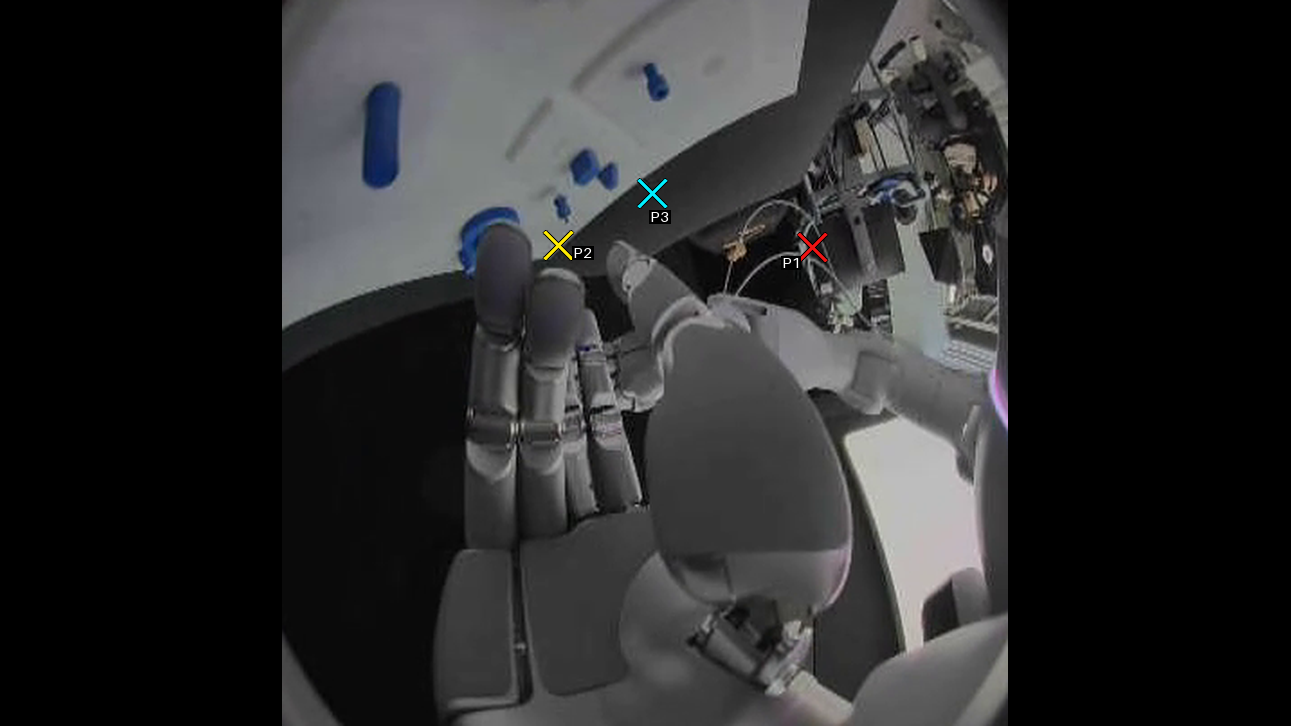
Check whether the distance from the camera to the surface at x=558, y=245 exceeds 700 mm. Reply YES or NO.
NO

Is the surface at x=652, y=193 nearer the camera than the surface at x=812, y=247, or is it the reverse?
surface at x=652, y=193

